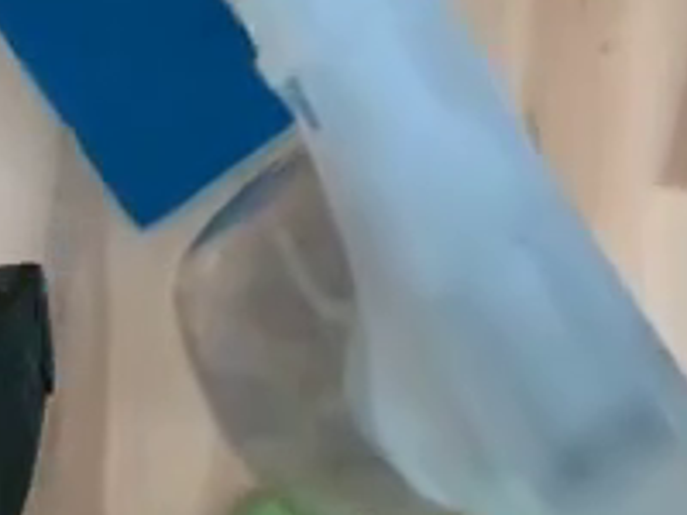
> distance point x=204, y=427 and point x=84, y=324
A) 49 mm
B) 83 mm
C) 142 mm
A) 49 mm
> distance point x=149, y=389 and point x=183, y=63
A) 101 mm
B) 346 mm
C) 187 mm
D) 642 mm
A) 101 mm
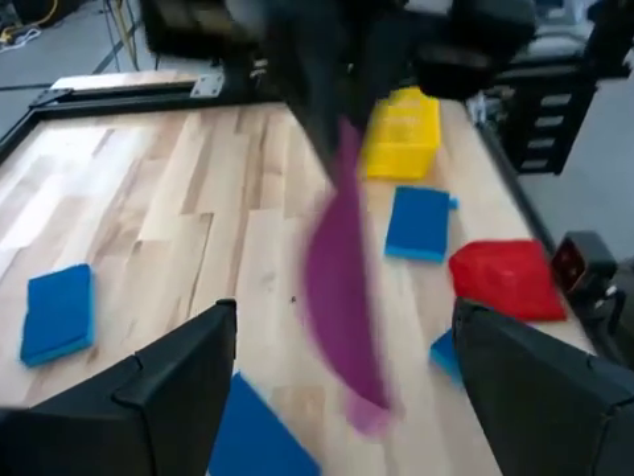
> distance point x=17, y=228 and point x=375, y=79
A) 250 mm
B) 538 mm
B) 538 mm
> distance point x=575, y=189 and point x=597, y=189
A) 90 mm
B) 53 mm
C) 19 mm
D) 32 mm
A) 90 mm
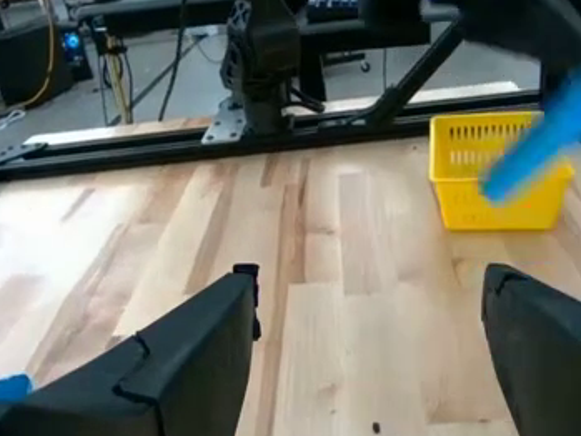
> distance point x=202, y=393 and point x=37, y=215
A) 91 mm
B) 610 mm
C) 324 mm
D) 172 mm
B) 610 mm
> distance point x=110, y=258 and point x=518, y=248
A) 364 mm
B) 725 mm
A) 364 mm
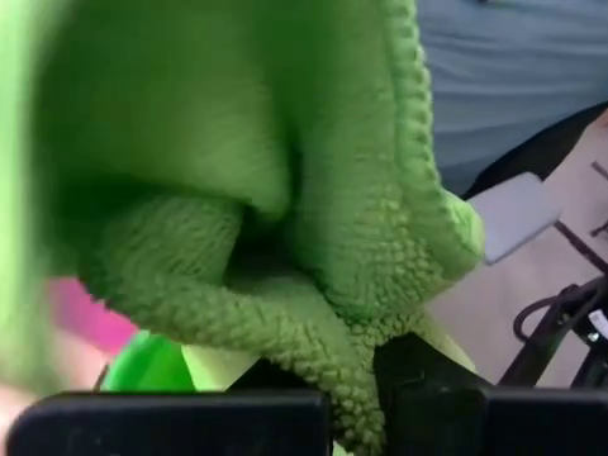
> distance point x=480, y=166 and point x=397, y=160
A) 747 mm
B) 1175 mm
A) 747 mm
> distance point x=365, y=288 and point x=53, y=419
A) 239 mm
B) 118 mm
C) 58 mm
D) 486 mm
C) 58 mm
